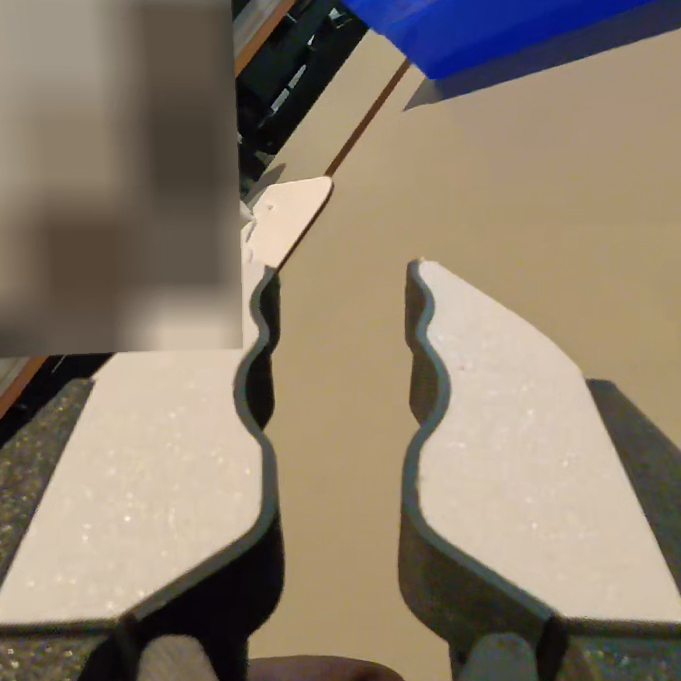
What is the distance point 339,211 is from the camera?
0.440m

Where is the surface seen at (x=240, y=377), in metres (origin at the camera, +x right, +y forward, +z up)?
(-0.015, 0.096, -0.006)

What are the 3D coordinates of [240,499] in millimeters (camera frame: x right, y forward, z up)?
(-12, 76, -19)

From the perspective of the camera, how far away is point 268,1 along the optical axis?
183.7cm

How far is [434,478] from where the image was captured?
8.0 cm

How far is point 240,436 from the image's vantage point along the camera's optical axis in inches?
3.35

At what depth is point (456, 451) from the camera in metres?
0.084

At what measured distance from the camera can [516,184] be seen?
11.81 inches

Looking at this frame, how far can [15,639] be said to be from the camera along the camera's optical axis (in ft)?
0.205

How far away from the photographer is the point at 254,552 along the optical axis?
0.071 meters

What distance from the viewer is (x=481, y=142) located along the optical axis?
34.8 centimetres
